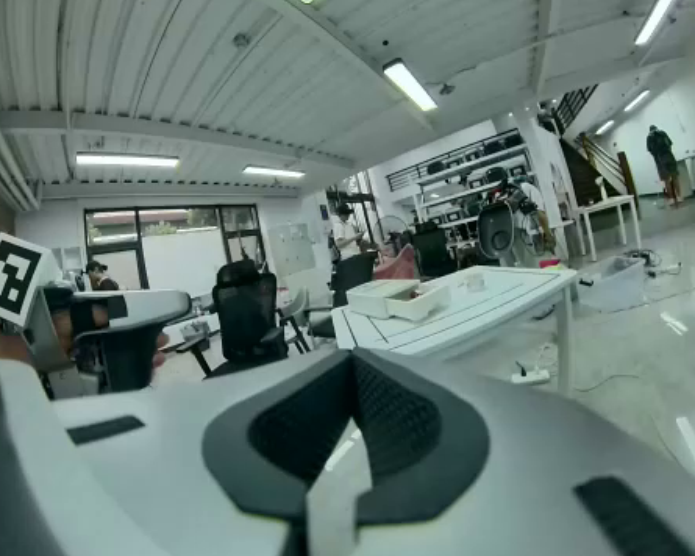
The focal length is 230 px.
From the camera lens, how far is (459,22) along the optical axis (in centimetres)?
127.6

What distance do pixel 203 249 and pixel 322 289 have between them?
3.169 m

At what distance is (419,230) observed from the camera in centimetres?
346.9

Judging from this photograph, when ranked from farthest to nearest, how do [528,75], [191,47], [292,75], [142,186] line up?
[142,186]
[528,75]
[292,75]
[191,47]

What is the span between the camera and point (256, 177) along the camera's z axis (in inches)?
170.63

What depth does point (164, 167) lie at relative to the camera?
9.446 ft

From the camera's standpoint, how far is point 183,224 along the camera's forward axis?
402.9cm

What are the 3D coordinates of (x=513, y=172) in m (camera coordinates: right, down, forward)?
(2.491, -1.477, 2.818)

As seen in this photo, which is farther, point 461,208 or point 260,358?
point 461,208

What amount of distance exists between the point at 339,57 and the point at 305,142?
181.3 cm

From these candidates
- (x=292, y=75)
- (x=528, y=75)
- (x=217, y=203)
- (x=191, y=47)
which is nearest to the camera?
(x=191, y=47)

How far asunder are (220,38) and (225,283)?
1.946 m

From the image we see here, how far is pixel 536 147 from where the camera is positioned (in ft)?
8.789

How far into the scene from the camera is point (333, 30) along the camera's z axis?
124.8 centimetres

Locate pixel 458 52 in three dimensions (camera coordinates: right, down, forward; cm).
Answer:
(126.3, -245.2, 171.7)

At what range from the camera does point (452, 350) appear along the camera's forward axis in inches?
22.07

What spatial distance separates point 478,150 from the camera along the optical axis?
2.993 meters

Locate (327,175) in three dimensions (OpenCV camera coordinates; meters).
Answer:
(-0.438, -2.135, 4.603)

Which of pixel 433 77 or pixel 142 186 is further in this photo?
pixel 142 186

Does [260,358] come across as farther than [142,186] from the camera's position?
No

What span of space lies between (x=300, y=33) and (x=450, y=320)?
2299 millimetres

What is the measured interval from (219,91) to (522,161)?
4.230 m

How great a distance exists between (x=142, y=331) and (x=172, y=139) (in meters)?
3.073
